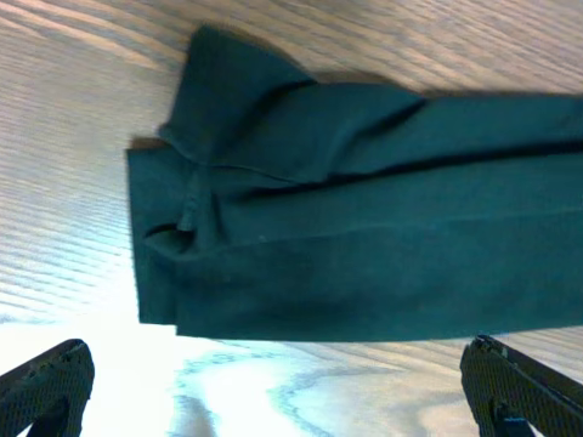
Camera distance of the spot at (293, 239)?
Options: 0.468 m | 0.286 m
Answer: 0.286 m
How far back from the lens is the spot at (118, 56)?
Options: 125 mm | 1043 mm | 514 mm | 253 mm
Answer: 253 mm
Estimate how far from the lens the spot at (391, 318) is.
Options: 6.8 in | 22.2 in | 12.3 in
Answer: 12.3 in
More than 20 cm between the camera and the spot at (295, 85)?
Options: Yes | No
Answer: Yes
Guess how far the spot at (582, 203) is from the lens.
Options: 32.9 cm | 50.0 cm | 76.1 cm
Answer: 32.9 cm
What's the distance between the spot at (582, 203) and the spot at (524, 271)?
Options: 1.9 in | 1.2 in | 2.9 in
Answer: 2.9 in
